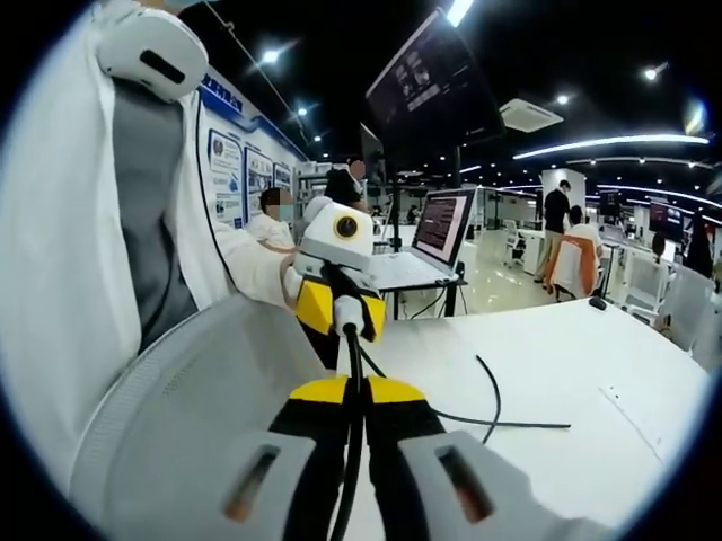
Report the depth value at the gland at column 348, row 317. A rough figure will do.
163 mm from the camera.
So how far away from us is pixel column 551, row 265 in this picture? A rough figure will do.
2428 mm.
What's the range from the camera to pixel column 426, row 77? A rough figure will do.
Roughly 454 mm.
